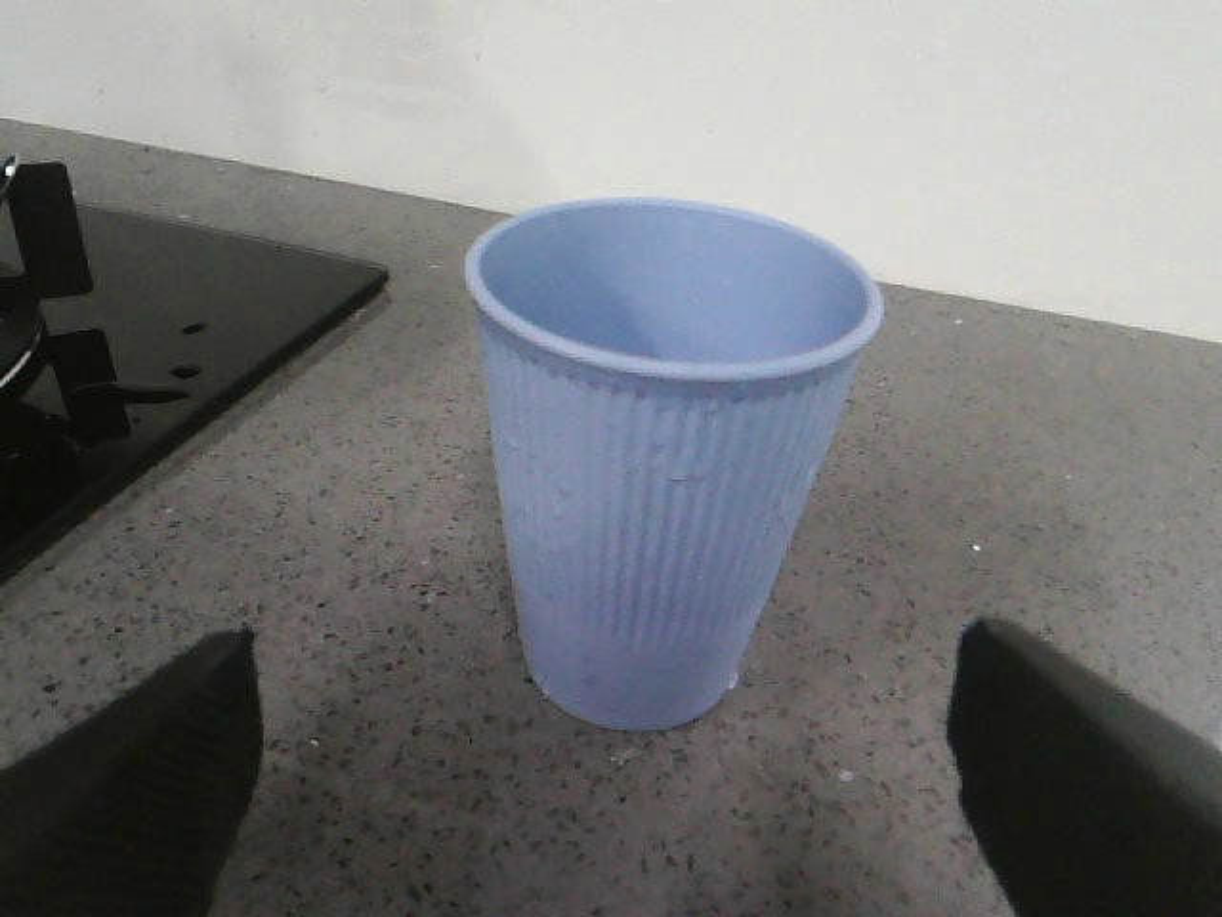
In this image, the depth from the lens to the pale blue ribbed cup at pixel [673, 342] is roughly 22.3 centimetres.
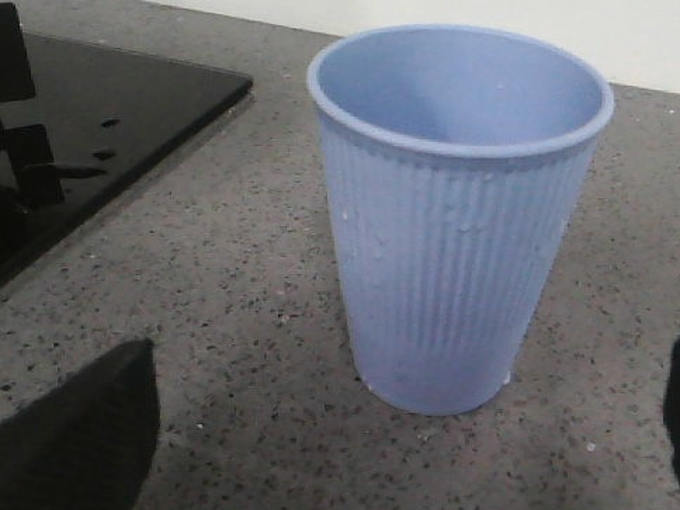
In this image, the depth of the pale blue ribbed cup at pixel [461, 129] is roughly 22.2 centimetres.
